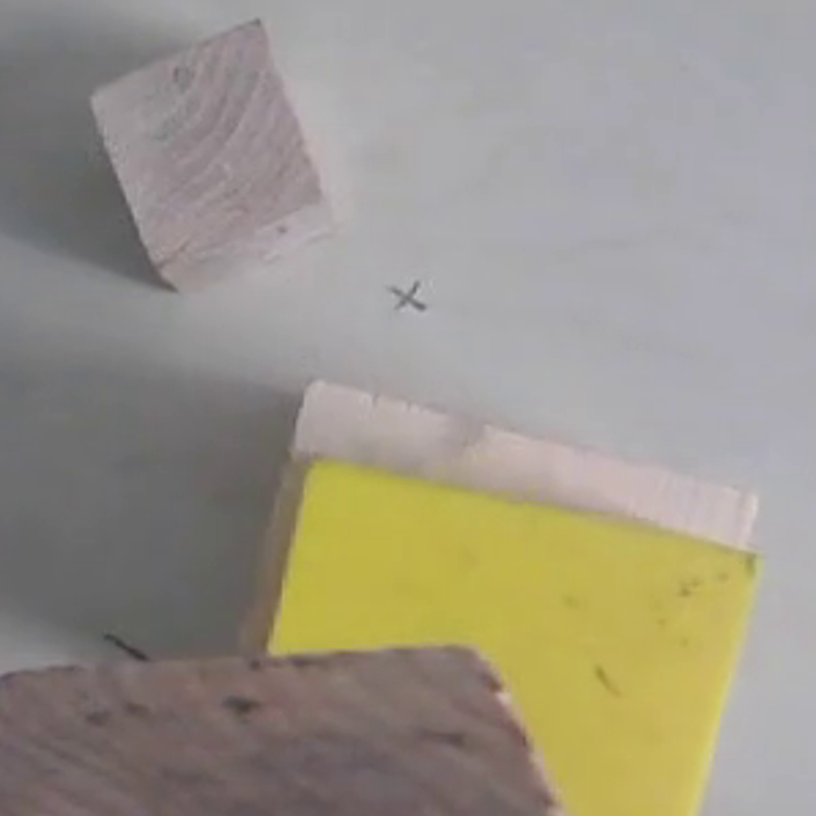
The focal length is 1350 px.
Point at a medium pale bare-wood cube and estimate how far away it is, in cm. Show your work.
Pixel: (204, 141)
Edges: (125, 192), (300, 126)
Span in the image = √((300 − 125)² + (192 − 126)²) = 187 px
True span ≈ 3.8 cm
Depth = focal length × true span ÷ span in the image = 1350 × 3.8 ÷ 187 = 27.4 cm
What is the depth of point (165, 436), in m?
0.324
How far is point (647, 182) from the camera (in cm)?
30.6
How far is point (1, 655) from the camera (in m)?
0.334
